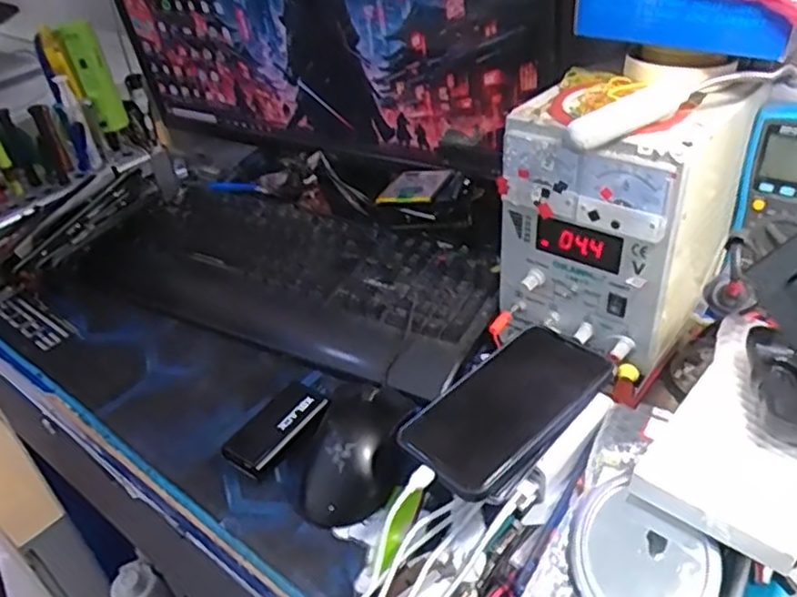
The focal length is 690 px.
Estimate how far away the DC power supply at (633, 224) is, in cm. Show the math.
Endpoints: (502, 337), (770, 87)
Actual size ~ 30.7 cm
Size in pixels = sqrt((770 - 502)**2 + (337 - 87)**2) = 367 px
Depth = focal length * actual size / size in pixels = 690 * 30.7 / 367 = 57.7 cm
